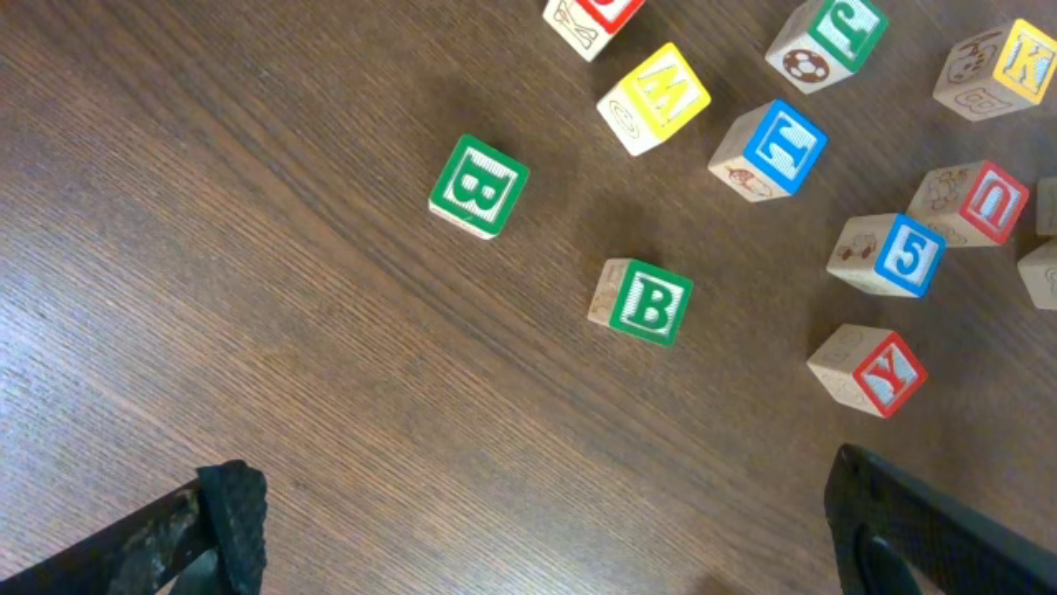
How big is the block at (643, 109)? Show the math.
Actual span ≈ 3.9 cm
Edge pixels: (615, 133), (691, 71)
Apparent span = √((691 − 615)² + (133 − 71)²) = 98 px
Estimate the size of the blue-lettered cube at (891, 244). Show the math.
Actual span ≈ 3.9 cm
Edge pixels: (869, 294), (905, 217)
Apparent span = √((905 − 869)² + (294 − 217)²) = 85 px
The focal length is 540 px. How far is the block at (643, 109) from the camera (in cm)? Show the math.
Distance from the camera = focal length × actual span / apparent span = 540 × 3.9 / 98 = 21.5 cm
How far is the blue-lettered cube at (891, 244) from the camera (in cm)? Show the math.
Distance from the camera = focal length × actual span / apparent span = 540 × 3.9 / 85 = 24.8 cm
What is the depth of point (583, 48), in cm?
23.4
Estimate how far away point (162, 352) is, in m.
0.22
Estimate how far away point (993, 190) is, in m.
0.25
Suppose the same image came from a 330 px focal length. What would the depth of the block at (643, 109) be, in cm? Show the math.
Distance from the camera = focal length × actual span / apparent span = 330 × 3.9 / 98 = 13.1 cm
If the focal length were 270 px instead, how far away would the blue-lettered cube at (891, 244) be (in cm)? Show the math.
Distance from the camera = focal length × actual span / apparent span = 270 × 3.9 / 85 = 12.4 cm
